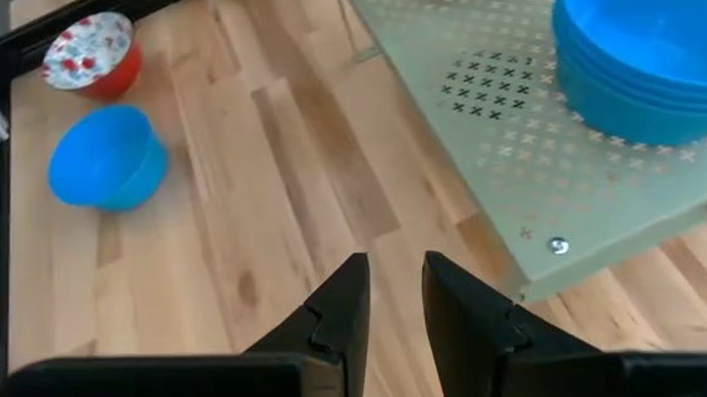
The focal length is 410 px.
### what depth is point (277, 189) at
About 0.418 metres.

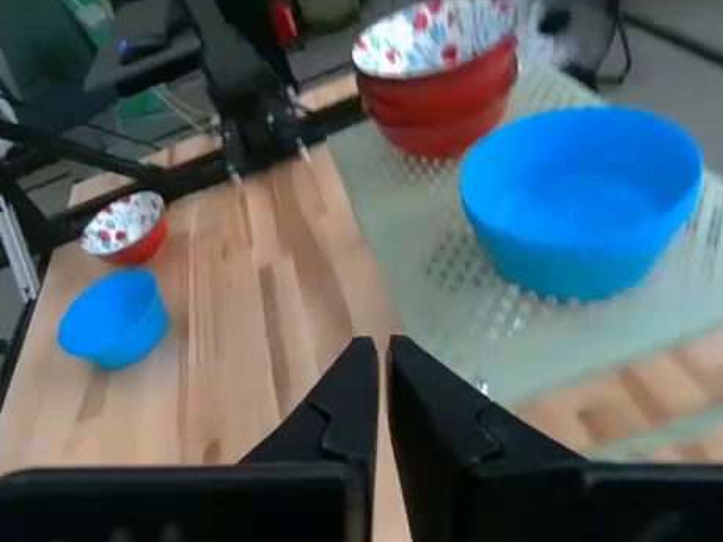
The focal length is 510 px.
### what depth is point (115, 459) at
About 0.463 metres.

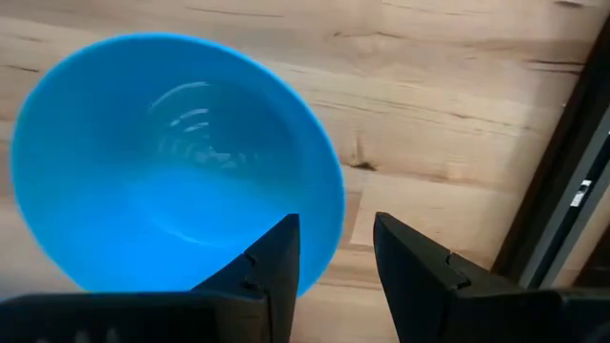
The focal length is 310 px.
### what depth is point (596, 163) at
About 0.139 metres.

